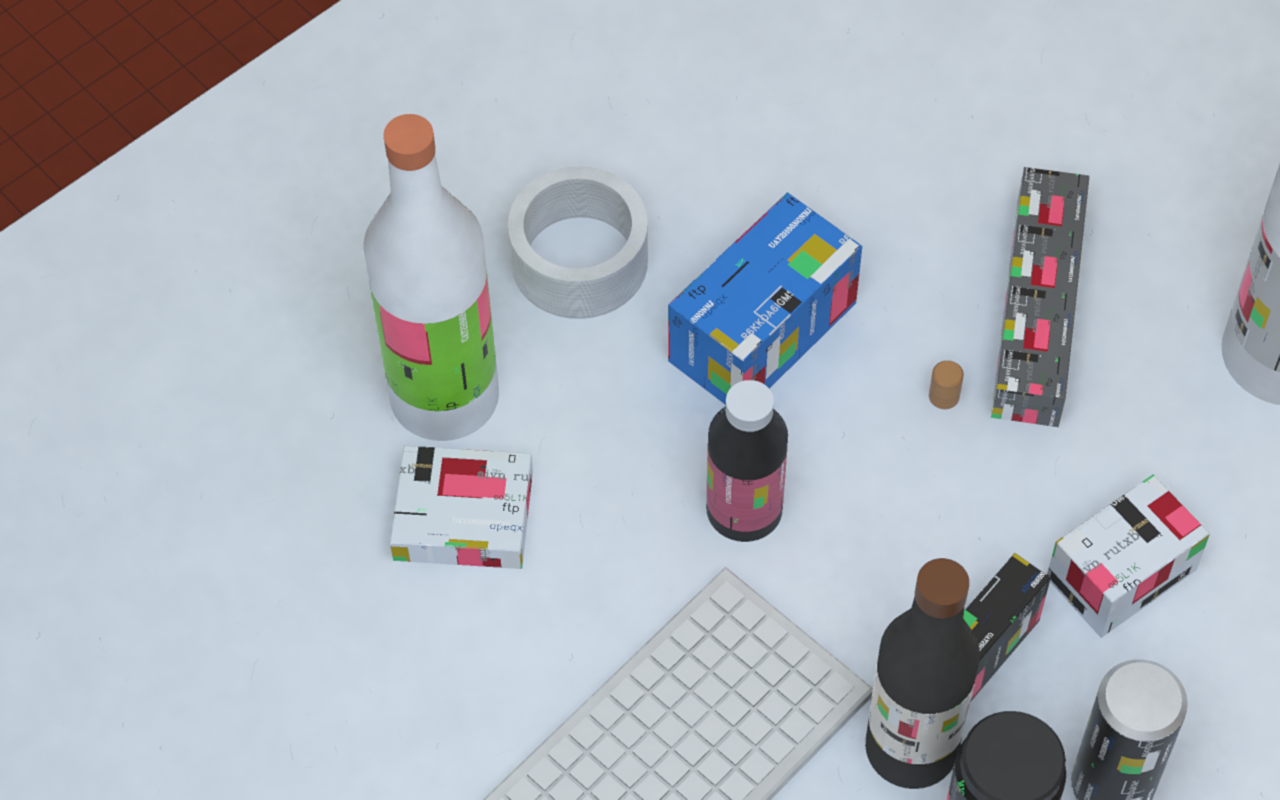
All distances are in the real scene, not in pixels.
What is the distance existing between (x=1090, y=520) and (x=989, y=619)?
0.106 meters

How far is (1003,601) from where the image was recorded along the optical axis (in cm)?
171.7

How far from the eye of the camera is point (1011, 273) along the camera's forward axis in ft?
6.148

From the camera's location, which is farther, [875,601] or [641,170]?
[641,170]

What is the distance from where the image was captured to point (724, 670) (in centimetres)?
174.6

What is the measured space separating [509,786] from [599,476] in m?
0.239

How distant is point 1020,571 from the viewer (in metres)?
1.728

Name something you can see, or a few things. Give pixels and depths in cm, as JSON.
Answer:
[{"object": "box", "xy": [1041, 297], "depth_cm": 186.3}]

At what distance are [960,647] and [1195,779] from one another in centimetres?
23.6

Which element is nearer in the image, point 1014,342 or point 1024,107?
point 1014,342

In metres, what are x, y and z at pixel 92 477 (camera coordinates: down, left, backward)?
(0.053, 0.373, -1.843)

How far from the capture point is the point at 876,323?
1901mm

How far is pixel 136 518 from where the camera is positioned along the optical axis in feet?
5.993

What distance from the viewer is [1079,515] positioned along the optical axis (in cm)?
182.1

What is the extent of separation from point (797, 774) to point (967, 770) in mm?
174

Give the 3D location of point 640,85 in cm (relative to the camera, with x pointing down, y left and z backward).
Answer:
(-23.4, 0.0, -201.1)

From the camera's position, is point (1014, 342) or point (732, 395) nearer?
point (732, 395)

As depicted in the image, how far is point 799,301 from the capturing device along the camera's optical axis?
1823 millimetres
